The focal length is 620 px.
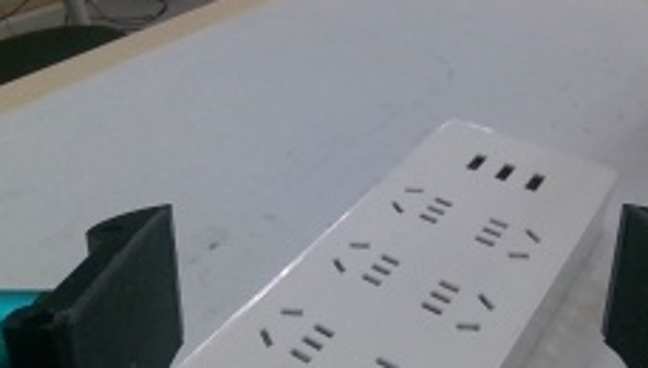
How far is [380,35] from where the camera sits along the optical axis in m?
0.474

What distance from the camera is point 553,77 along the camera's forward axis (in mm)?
406

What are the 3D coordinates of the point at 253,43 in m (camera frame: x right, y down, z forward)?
(-0.053, -0.104, 0.473)

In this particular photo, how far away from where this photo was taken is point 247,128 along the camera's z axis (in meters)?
0.372

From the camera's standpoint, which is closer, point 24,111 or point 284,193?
point 284,193

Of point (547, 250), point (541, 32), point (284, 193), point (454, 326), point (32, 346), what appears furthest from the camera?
point (541, 32)

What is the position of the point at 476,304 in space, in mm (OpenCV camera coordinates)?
(54, 42, 212)

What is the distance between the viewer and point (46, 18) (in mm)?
2300

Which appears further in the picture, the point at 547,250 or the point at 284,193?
the point at 284,193

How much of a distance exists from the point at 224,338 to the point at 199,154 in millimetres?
167

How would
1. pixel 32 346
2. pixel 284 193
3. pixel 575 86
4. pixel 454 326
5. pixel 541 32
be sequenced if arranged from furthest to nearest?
1. pixel 541 32
2. pixel 575 86
3. pixel 284 193
4. pixel 454 326
5. pixel 32 346

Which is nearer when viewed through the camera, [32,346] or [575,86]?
[32,346]

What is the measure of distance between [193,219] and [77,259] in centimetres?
5.6

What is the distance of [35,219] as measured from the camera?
1.025 ft

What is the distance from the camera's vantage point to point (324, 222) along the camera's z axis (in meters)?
0.298

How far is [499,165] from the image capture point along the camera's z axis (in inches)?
10.92

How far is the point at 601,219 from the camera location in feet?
0.875

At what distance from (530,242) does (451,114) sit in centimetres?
15.2

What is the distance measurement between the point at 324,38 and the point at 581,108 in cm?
19.6

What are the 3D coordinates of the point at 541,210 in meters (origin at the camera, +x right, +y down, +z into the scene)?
(0.090, 0.011, 0.251)

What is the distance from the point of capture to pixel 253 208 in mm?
310

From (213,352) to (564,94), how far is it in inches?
11.31

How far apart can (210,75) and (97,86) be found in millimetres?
77
